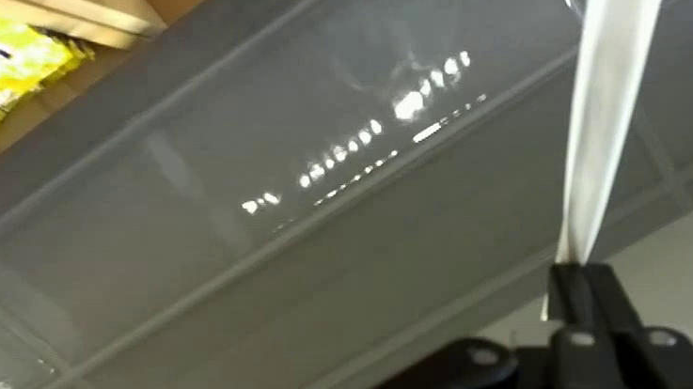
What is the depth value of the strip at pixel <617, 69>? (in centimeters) about 13.7 cm
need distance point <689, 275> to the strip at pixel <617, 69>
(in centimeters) about 30.3 cm
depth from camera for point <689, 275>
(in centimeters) about 38.9 cm
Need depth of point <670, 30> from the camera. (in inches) about 14.6 in
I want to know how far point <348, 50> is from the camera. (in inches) about 15.4 in
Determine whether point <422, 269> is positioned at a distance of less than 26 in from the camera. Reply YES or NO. YES
